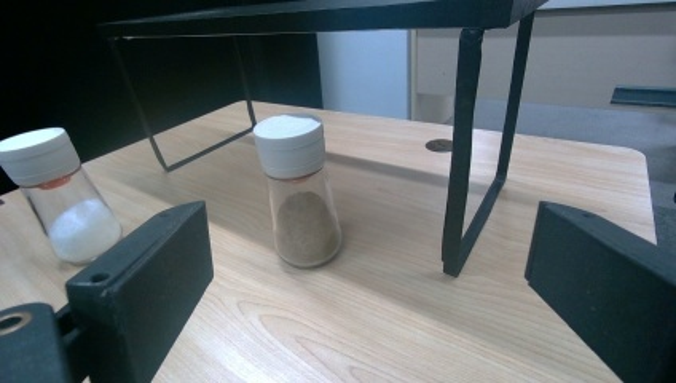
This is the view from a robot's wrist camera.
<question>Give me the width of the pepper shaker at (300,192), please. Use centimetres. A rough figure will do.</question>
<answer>The pepper shaker at (300,192): about 6 centimetres.</answer>
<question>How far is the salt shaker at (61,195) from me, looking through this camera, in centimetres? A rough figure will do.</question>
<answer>Looks like 39 centimetres.</answer>
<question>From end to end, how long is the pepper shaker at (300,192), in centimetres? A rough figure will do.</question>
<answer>It comes to about 17 centimetres.</answer>
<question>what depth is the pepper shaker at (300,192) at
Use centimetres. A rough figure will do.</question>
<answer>It's about 34 centimetres away.</answer>
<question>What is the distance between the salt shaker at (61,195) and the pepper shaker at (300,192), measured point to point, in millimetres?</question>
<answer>roughly 285 millimetres</answer>
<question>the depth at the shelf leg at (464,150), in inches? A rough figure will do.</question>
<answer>The shelf leg at (464,150) sits about 11 inches away.</answer>
